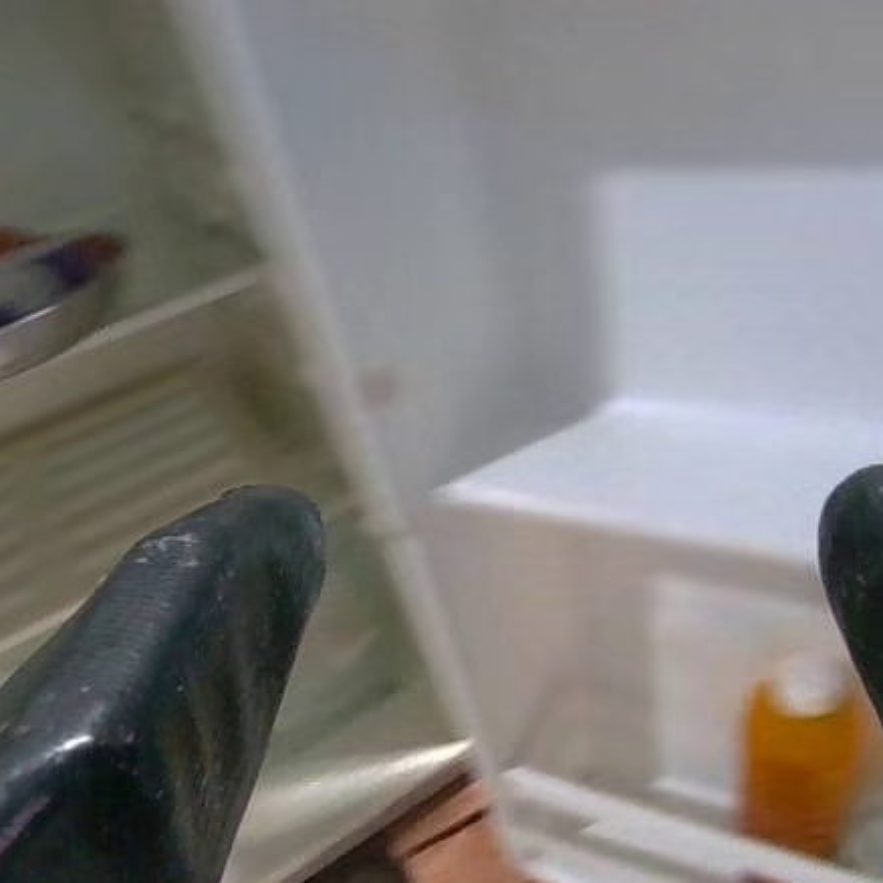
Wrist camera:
Prompt: Quick one: depth of the orange bottle in mm? Reply in plain English.
Response: About 407 millimetres.

Prompt: Hey, how wide's the orange bottle in mm? Reply in plain English.
Response: It's about 57 millimetres across.

